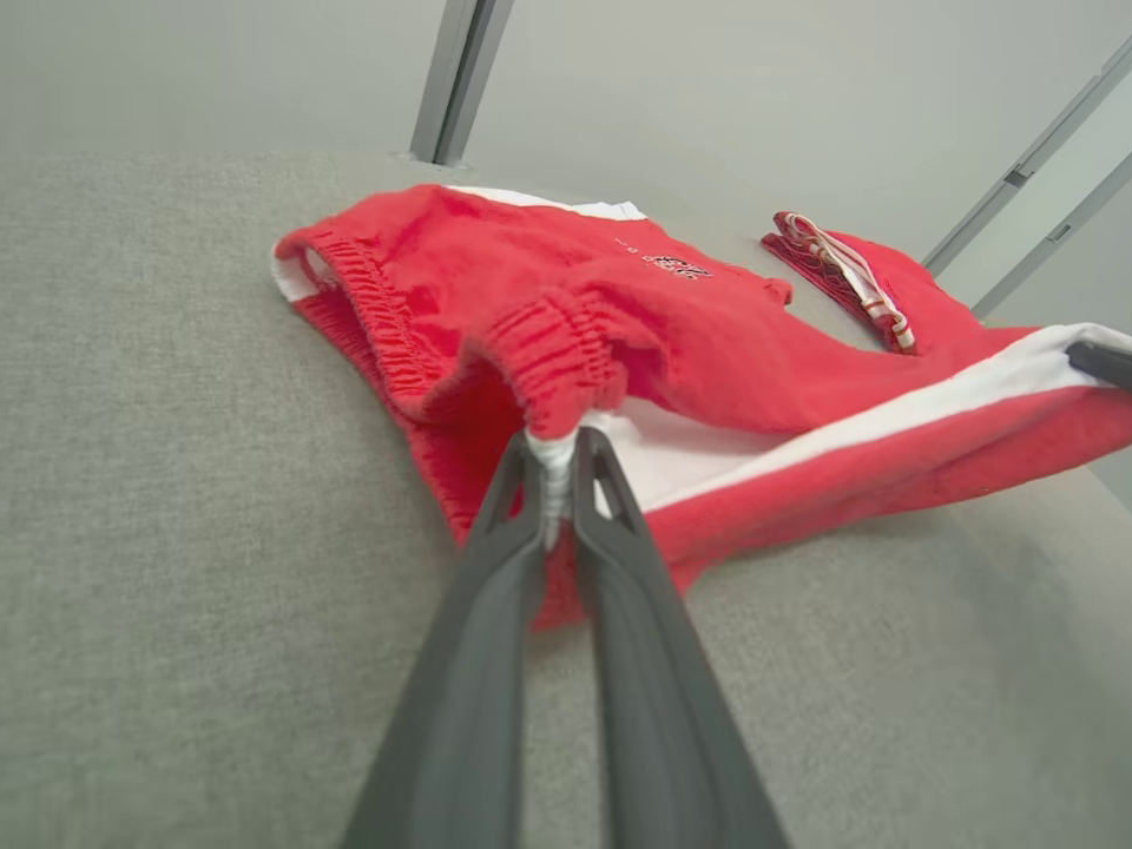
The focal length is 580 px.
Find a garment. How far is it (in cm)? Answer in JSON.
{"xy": [449, 287], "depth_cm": 20.6}
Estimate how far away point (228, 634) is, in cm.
14.0
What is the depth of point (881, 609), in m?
0.247
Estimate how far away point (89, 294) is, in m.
0.189
